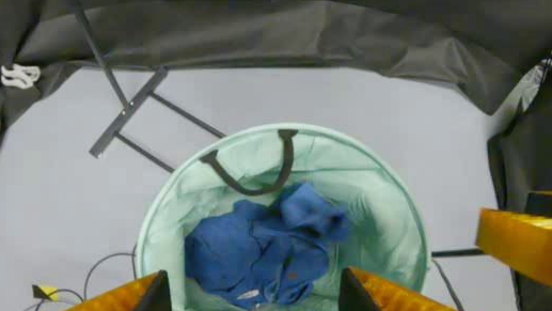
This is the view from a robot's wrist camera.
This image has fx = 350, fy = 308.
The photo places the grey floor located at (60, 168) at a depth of sixty-eight centimetres.
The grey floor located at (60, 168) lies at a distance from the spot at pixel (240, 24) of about fifty-six centimetres.
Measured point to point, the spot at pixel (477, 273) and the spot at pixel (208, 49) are eighty-nine centimetres apart.
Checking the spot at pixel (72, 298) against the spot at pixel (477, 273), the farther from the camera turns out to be the spot at pixel (477, 273).
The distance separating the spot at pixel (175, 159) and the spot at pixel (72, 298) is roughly forty-three centimetres.
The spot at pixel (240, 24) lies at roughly sixty-eight centimetres from the camera.
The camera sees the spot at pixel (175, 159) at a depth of seventy-one centimetres.
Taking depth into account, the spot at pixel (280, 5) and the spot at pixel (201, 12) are seventeen centimetres apart.
